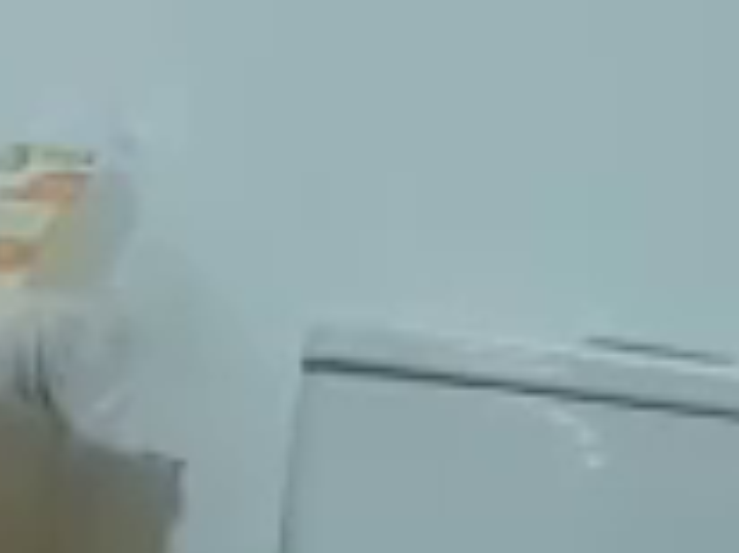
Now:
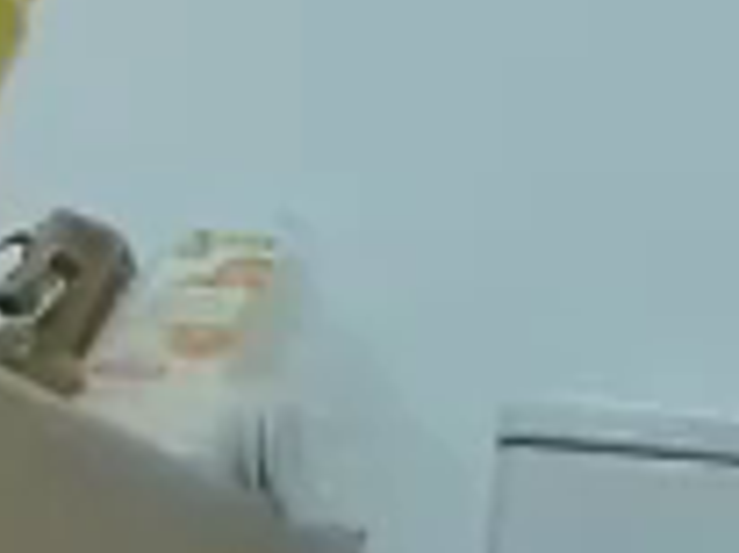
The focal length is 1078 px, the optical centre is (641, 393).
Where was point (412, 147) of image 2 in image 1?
[252, 68]
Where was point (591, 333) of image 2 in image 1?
[426, 266]
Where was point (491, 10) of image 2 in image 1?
out of view
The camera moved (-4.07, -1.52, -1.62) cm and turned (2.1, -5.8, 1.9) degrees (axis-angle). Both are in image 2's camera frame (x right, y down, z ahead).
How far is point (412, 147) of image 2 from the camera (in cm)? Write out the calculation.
Match in image 1: (252, 68)
Lens distortion: too large to triangulate
Depth ≈ 79.5 cm
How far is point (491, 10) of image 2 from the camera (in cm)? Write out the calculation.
Match in image 1: out of view, so can't triangulate
Depth ≈ 82.6 cm
